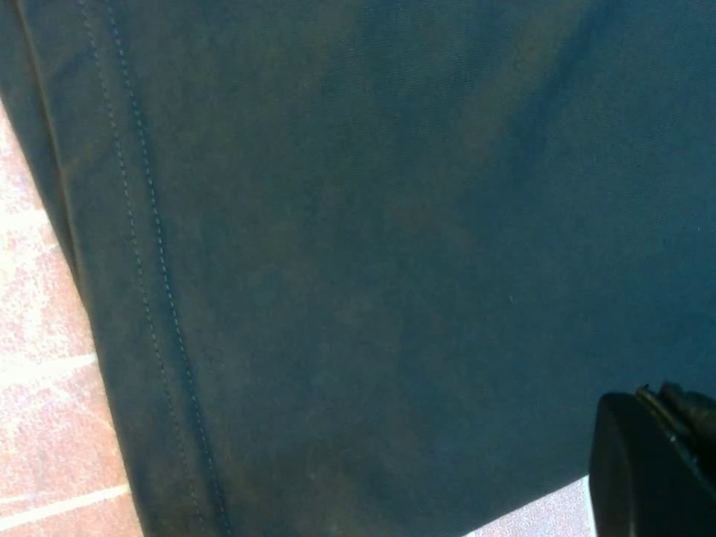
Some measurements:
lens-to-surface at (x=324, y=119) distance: 20 cm
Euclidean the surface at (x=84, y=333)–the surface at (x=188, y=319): 3 cm
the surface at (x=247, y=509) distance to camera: 20 cm
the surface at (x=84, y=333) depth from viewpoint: 19 cm
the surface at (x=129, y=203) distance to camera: 19 cm
